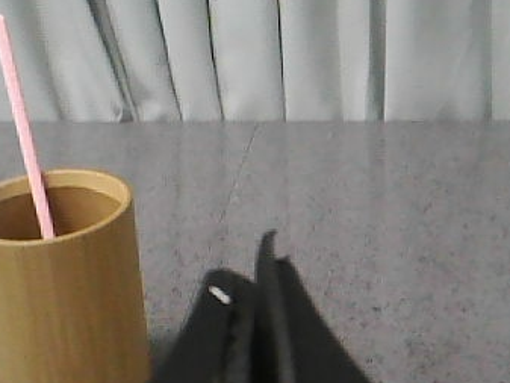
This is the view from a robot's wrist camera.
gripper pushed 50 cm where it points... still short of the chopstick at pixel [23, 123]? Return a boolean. False
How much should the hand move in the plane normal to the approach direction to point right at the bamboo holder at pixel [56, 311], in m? 0.086 m to the left, 0.129 m down.
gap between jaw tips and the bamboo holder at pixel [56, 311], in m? About 0.245 m.
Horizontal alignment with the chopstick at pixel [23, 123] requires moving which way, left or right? Left.
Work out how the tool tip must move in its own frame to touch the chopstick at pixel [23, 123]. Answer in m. 0.118 m to the left, 0.069 m down, 0.269 m forward.
